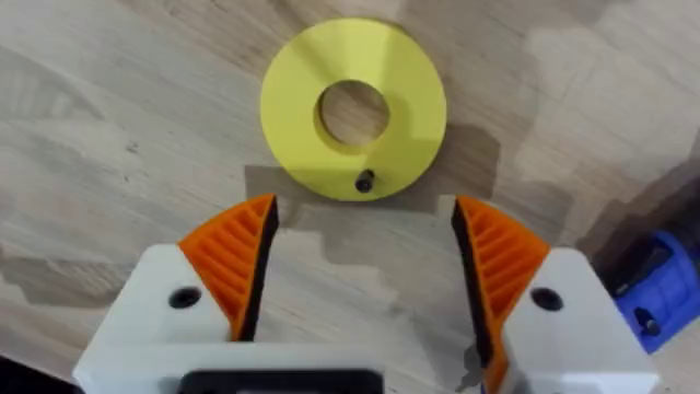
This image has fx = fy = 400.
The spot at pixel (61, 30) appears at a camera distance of 19.9 cm.
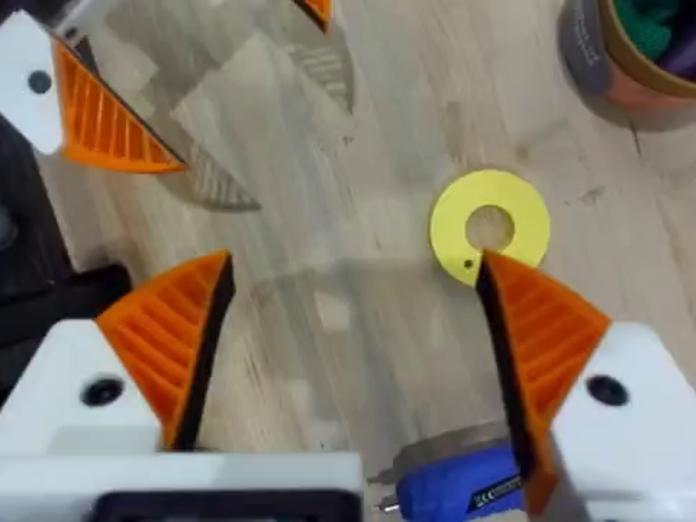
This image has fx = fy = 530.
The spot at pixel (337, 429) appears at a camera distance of 42.0 cm.
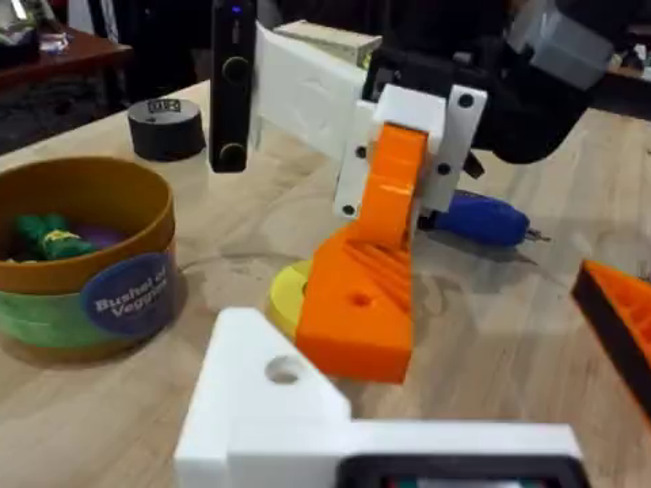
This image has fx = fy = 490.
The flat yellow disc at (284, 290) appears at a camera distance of 40.1 cm.
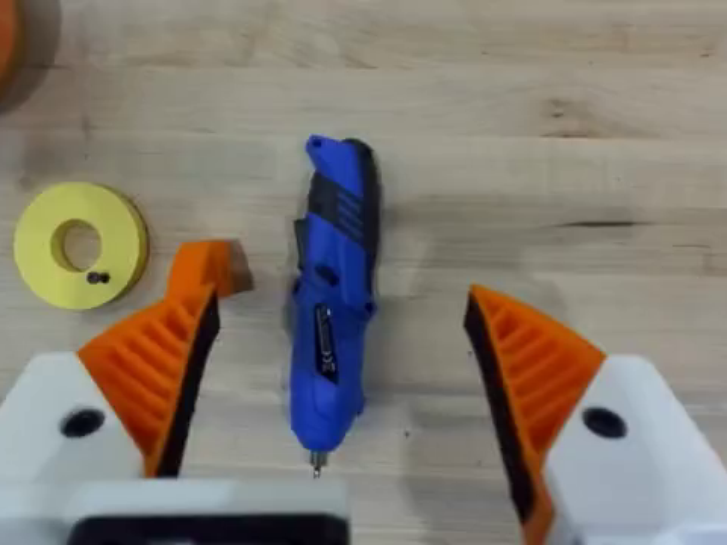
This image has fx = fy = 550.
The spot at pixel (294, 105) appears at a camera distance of 38.1 cm.
